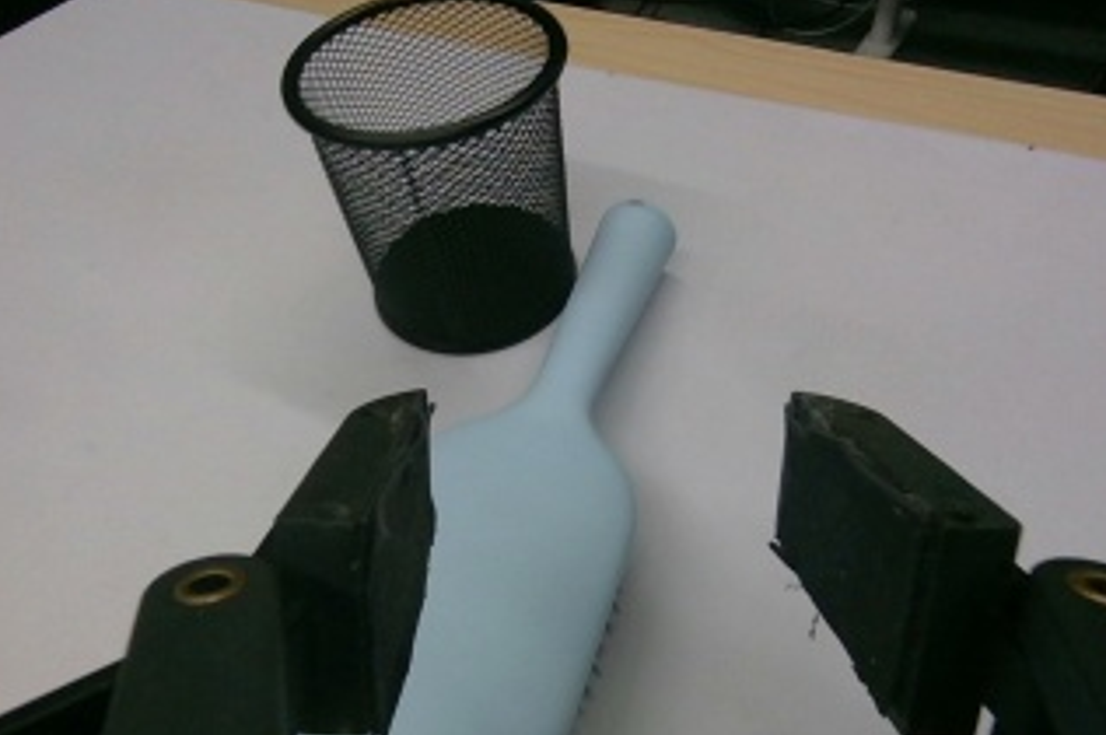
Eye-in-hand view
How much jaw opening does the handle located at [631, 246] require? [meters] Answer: Roughly 0.023 meters
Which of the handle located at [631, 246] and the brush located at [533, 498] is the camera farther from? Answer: The handle
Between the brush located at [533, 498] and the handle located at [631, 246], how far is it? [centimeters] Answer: Roughly 11.6 centimeters
